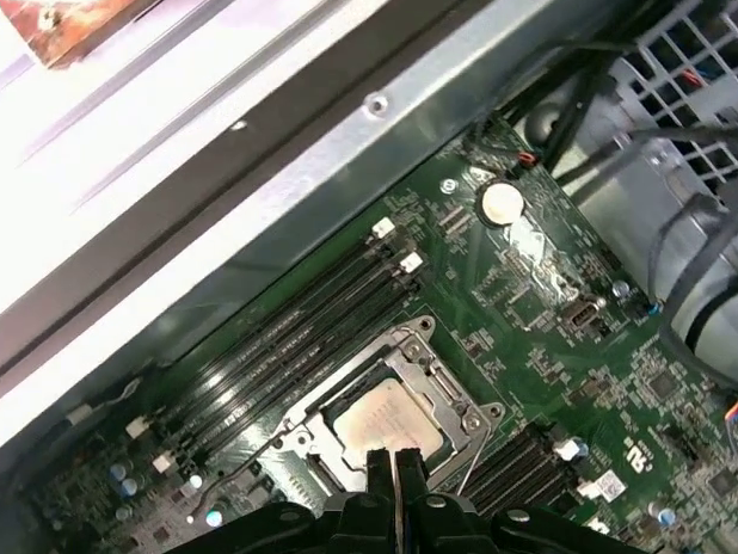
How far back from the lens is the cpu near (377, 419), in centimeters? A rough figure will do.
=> approximately 23 centimeters
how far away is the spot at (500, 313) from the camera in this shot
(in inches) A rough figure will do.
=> approximately 9 inches
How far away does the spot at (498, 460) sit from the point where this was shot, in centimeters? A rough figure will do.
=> approximately 23 centimeters
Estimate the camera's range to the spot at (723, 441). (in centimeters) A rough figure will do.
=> approximately 24 centimeters
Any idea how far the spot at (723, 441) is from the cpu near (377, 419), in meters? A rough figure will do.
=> approximately 0.18 meters
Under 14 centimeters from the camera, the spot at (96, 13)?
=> no
